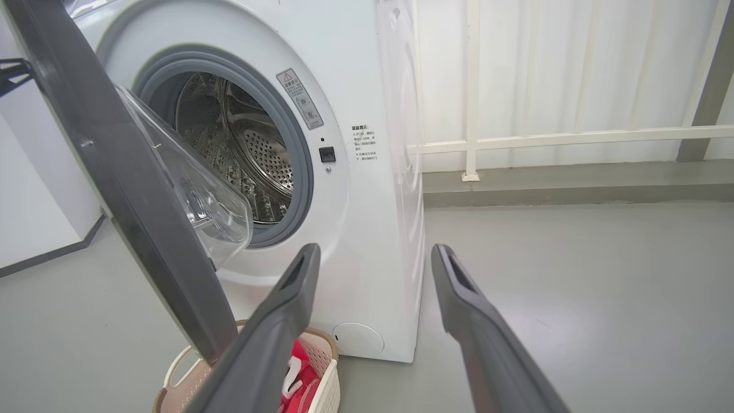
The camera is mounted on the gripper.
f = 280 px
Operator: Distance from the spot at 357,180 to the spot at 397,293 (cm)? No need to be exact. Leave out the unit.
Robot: 20
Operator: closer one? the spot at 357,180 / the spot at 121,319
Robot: spot at 357,180
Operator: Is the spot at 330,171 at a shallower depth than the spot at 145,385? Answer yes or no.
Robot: yes
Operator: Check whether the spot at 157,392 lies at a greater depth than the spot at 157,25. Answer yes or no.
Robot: yes
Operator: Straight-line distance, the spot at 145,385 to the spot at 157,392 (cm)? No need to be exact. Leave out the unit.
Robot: 5
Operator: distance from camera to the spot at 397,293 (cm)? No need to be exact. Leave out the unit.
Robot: 46
